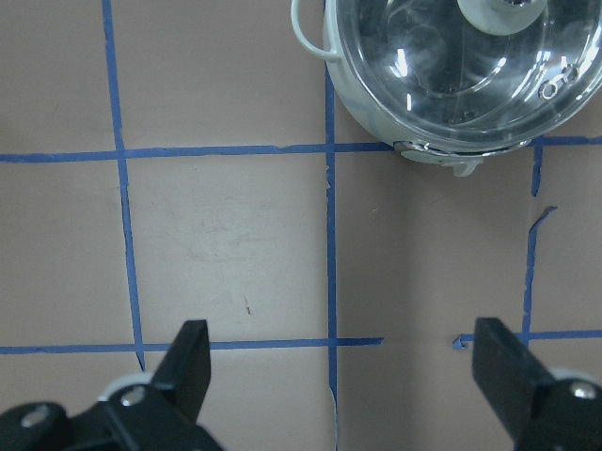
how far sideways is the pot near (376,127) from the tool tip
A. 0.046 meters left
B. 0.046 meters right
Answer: B
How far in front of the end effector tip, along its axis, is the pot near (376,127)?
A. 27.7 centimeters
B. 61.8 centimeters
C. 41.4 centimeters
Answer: A
